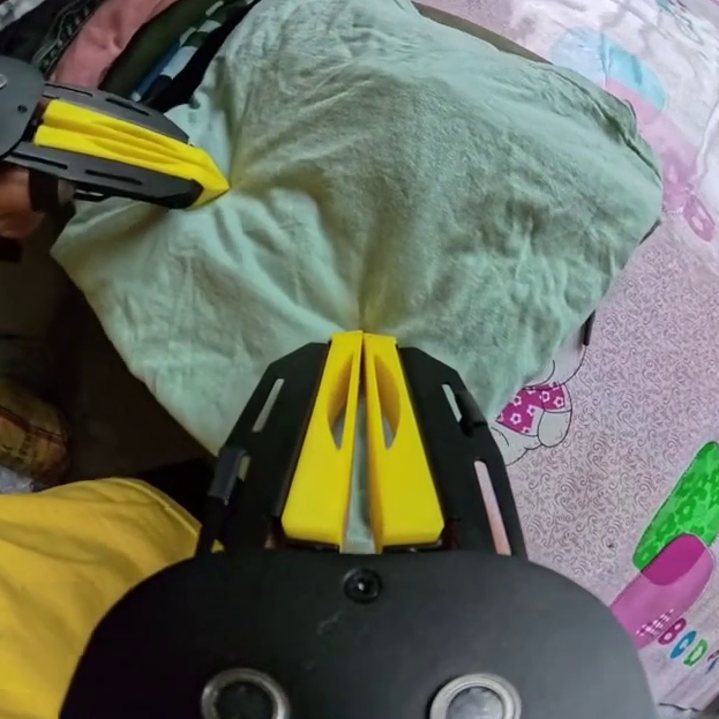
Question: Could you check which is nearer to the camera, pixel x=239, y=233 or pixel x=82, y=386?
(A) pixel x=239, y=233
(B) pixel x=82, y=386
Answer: A

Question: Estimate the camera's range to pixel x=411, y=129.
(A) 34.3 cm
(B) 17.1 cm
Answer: B

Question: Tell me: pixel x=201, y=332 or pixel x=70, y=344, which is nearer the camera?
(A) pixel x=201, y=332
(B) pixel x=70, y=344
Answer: A

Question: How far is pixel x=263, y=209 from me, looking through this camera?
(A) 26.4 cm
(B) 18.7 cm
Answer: B

